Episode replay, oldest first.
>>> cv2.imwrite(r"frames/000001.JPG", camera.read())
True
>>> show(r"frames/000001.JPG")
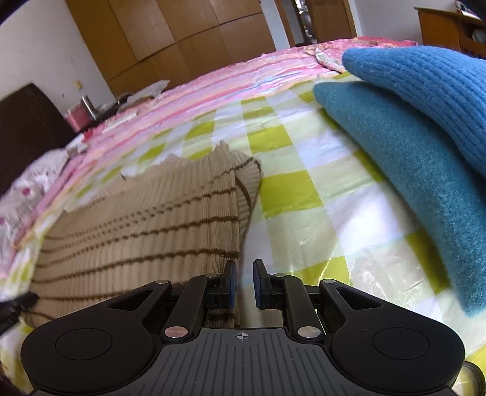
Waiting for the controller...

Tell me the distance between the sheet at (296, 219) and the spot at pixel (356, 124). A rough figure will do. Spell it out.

four inches

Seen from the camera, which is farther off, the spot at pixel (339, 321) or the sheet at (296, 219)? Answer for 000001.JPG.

the sheet at (296, 219)

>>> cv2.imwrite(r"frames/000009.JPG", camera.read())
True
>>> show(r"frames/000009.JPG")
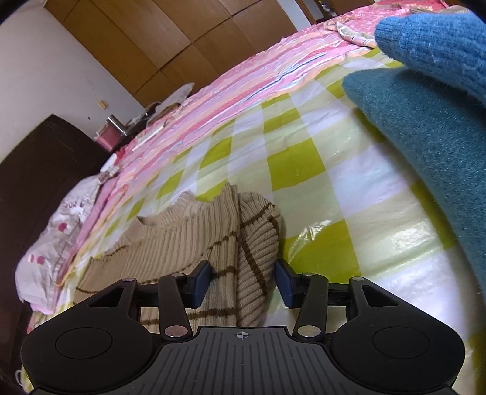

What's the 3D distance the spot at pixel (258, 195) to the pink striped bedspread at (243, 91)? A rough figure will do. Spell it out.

seventeen inches

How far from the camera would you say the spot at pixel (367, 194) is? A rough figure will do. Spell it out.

six inches

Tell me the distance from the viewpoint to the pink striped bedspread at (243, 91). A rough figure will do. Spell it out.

twenty-one inches

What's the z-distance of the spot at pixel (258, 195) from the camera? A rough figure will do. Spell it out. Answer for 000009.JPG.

eight inches

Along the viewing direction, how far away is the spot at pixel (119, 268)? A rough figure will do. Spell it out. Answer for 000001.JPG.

seven inches

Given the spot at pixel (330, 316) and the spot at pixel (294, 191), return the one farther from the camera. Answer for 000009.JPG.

the spot at pixel (294, 191)

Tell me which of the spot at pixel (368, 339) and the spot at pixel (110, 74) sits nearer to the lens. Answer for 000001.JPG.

the spot at pixel (368, 339)

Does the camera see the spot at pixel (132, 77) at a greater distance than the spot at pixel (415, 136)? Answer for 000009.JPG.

yes

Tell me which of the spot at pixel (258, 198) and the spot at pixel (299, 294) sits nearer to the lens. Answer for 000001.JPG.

the spot at pixel (299, 294)

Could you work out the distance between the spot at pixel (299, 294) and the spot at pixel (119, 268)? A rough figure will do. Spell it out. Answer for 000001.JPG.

seven inches

